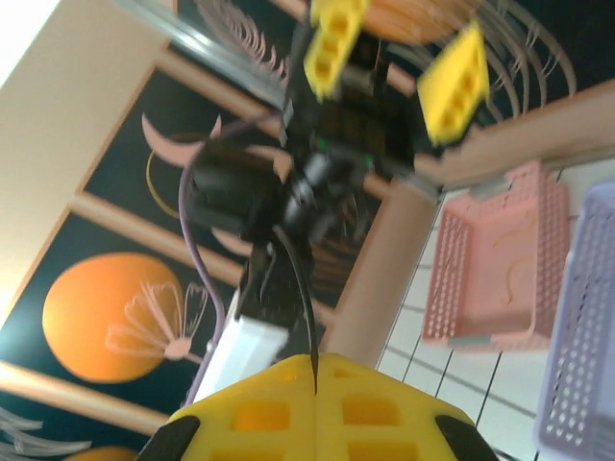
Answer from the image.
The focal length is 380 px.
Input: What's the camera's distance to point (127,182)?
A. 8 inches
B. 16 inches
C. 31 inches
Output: C
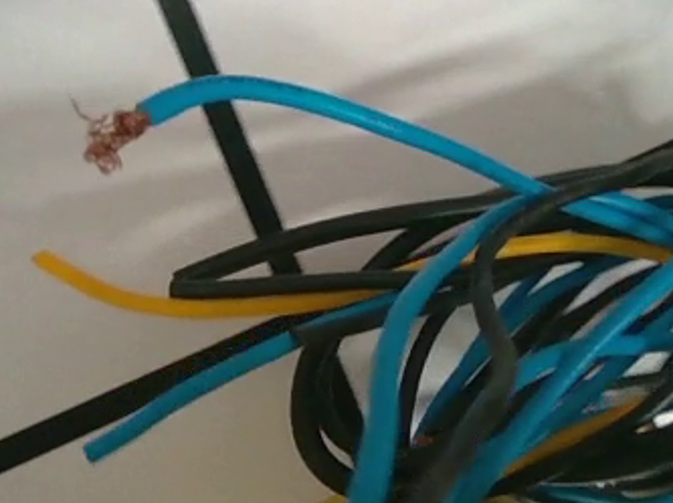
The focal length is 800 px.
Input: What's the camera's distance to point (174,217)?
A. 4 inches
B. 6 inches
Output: A
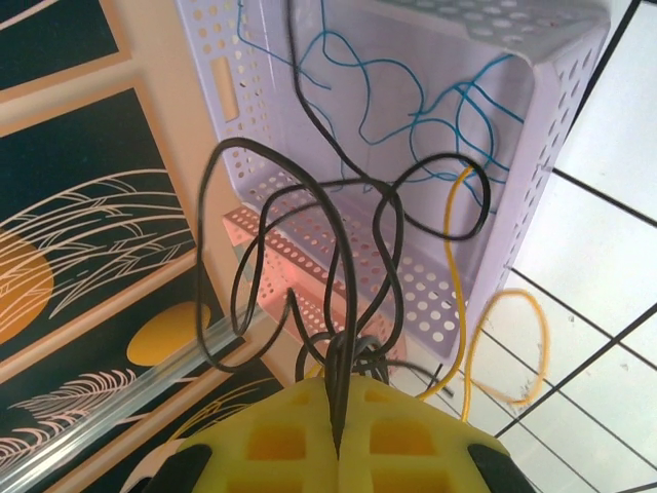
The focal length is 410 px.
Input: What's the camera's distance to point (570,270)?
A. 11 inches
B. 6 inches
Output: A
